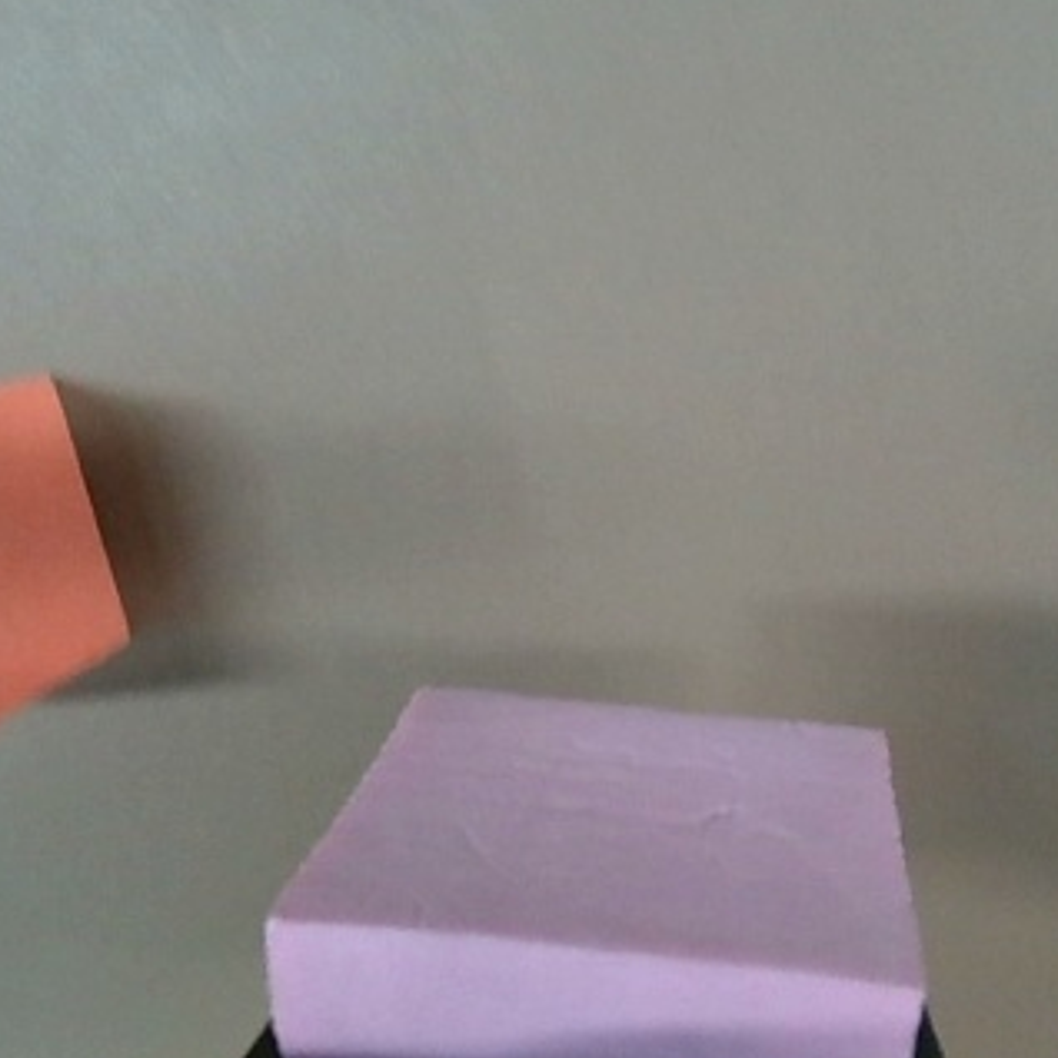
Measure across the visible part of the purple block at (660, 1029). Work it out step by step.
True size ≈ 6.2 cm
Endpoints: (277, 1029), (913, 1029)
Size in pixels = 913 − 277 = 636 px
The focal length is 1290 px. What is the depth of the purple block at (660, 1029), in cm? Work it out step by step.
Depth = focal length × true size ÷ size in pixels = 1290 × 6.2 ÷ 636 = 12.6 cm
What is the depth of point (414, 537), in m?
0.279
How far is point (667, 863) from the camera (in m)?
0.134
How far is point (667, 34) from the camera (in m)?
0.242
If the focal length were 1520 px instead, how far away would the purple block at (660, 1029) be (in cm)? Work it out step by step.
Depth = focal length × true size ÷ size in pixels = 1520 × 6.2 ÷ 636 = 14.8 cm
